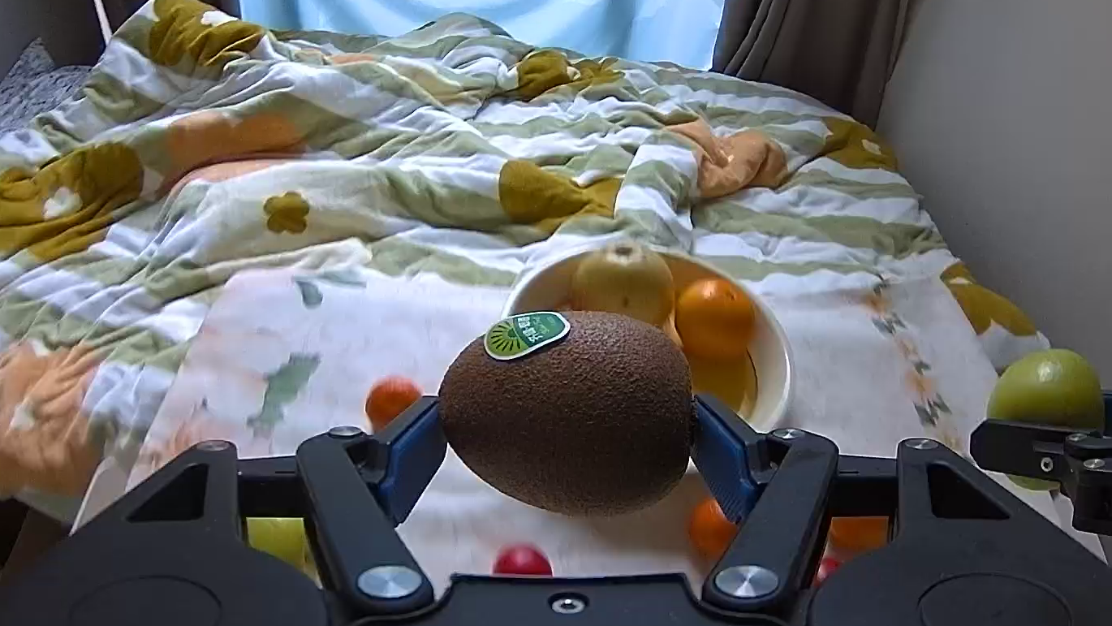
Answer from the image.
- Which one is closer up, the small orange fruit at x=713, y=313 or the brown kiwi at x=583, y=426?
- The brown kiwi
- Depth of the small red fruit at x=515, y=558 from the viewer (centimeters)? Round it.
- 28 cm
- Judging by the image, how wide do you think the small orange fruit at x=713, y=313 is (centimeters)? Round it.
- 6 cm
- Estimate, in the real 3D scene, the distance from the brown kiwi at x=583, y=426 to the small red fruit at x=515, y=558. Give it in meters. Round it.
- 0.20 m
